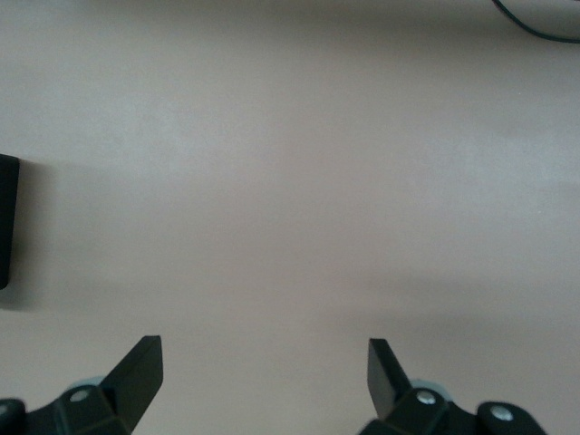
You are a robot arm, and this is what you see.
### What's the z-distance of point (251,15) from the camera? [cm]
55.3 centimetres from the camera.

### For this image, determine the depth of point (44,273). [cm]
Estimated at 58.4 centimetres.

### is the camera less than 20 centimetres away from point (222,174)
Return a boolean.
false

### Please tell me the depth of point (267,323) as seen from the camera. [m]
Its depth is about 0.585 metres.

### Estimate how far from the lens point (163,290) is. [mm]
I'd estimate 584 millimetres.

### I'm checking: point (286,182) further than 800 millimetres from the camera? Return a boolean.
false

